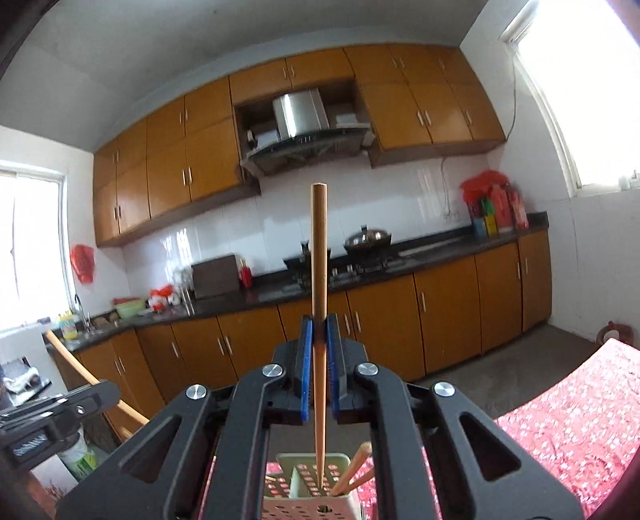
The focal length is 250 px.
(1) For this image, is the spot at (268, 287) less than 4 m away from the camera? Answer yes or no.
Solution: yes
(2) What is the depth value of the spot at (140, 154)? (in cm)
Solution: 151.4 cm
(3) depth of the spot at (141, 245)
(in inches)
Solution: 77.2 in
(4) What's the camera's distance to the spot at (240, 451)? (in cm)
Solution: 4.4 cm
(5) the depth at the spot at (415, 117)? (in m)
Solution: 1.407 m
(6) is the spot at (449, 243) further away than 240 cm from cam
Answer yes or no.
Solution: no
